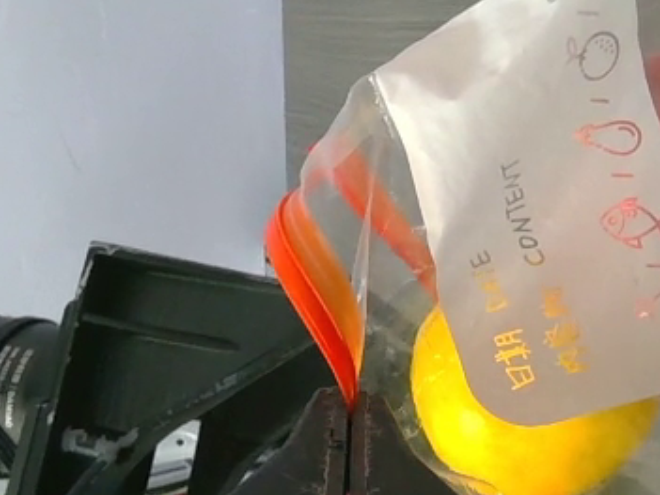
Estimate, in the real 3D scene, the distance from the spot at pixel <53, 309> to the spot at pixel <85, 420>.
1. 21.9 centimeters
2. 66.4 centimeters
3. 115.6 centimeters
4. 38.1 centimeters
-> 2
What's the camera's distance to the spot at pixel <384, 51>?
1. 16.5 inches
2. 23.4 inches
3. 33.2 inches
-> 2
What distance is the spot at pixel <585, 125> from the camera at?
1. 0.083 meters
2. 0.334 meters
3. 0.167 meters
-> 3
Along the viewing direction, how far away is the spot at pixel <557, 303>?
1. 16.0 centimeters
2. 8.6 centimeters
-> 1
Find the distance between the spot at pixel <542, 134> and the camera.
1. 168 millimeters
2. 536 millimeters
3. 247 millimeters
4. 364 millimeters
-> 1
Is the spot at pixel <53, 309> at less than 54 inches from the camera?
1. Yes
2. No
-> 1
